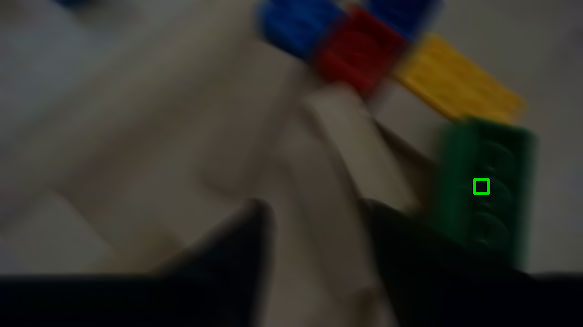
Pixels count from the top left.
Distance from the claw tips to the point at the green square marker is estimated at 78 mm.
